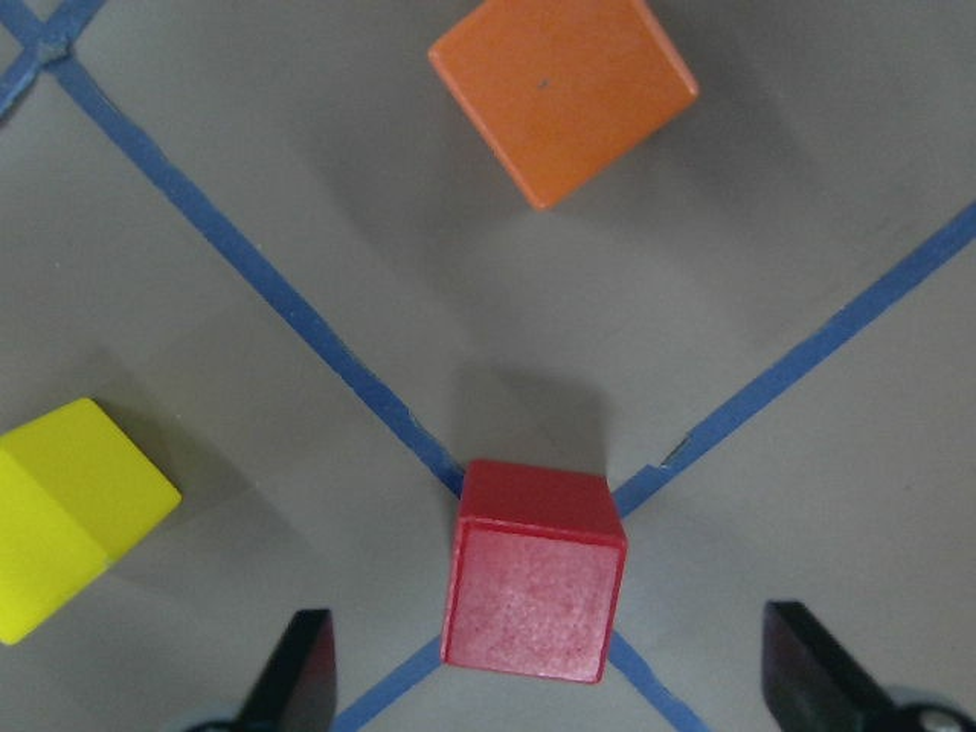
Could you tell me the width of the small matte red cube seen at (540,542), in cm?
5 cm
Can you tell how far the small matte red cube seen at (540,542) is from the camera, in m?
0.20 m
